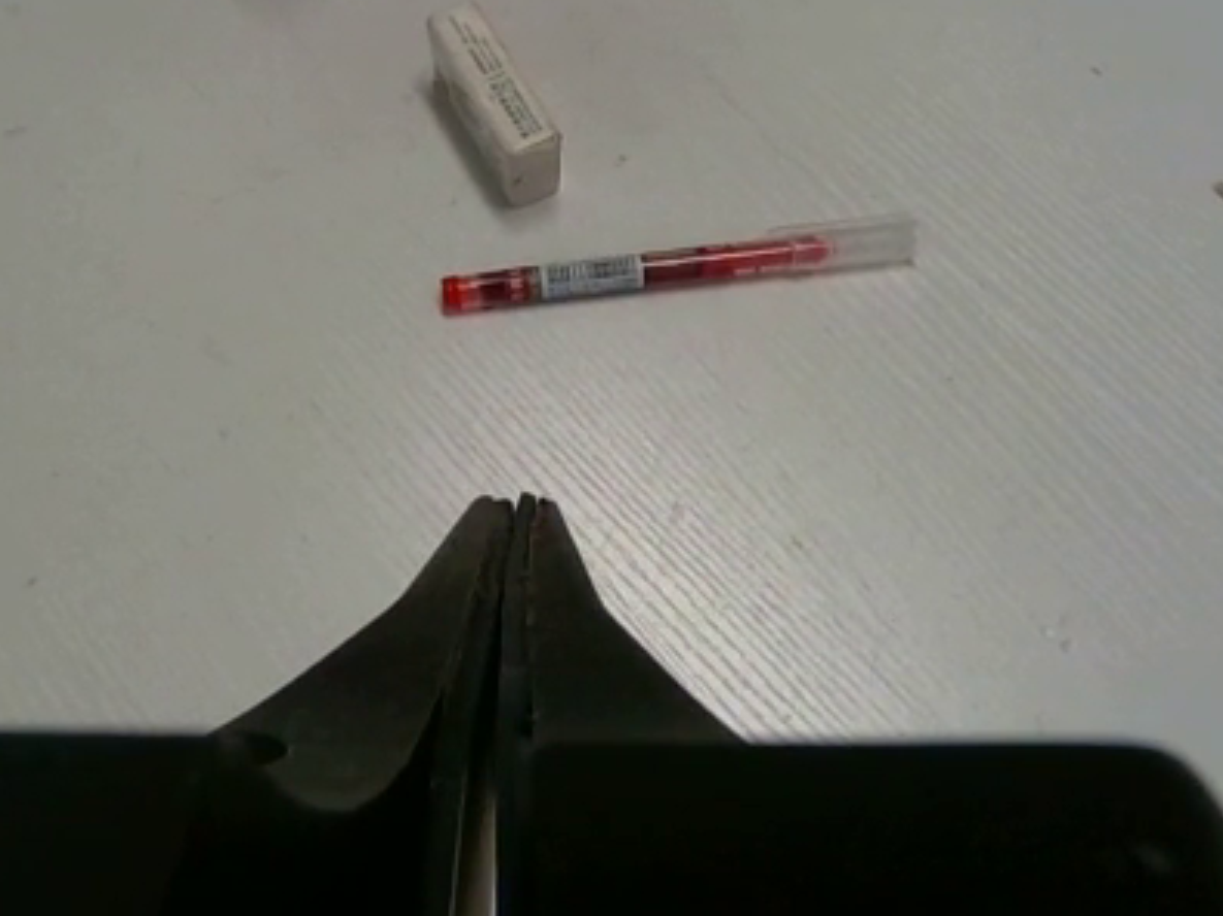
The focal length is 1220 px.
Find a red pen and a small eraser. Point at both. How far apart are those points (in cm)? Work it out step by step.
Red pen: at (667, 270), depth ≈ 35.2 cm
Small eraser: at (496, 100), depth ≈ 34.6 cm
Gap in the image plane ≈ 6.9 cm
Depth gap = 35.2 - 34.6 = 0.6 cm
Total distance = √(gap in the image plane² + depth gap²) = √(6.9² + 0.6²) = 6.9 cm
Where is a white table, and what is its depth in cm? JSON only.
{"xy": [1032, 7], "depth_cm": 40.0}
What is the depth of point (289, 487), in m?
0.330
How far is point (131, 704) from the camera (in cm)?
30.7
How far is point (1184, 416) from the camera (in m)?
0.344
